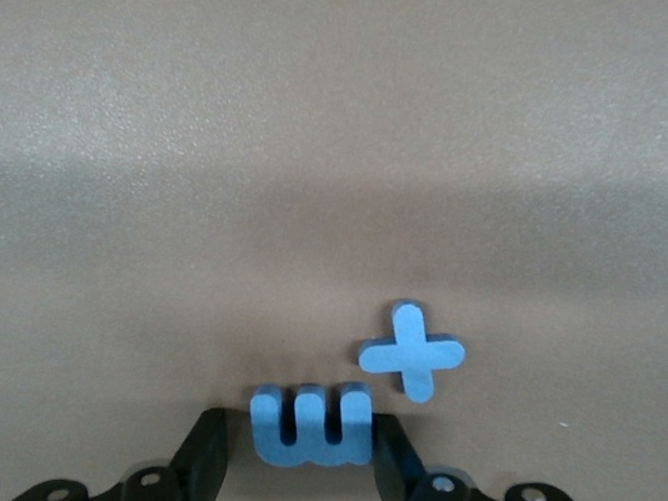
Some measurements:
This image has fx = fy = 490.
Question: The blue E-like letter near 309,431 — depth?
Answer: 14.1 cm.

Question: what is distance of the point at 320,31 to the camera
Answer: 13.5 cm.

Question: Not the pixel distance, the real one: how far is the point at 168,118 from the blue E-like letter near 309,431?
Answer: 10.0 cm.

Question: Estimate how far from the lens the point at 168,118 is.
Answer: 14.0 cm.

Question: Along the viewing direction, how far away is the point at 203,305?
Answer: 14.6 cm.

